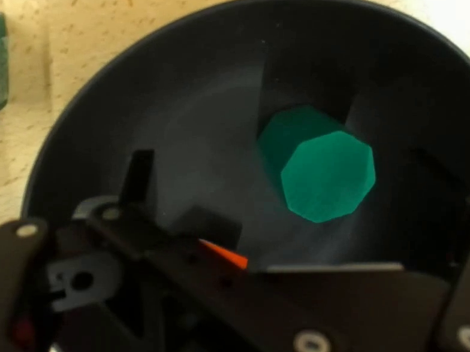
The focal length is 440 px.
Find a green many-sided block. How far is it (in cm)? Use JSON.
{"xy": [319, 160], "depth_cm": 16.5}
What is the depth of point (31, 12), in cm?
17.6
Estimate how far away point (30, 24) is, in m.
0.18
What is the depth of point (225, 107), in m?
0.20
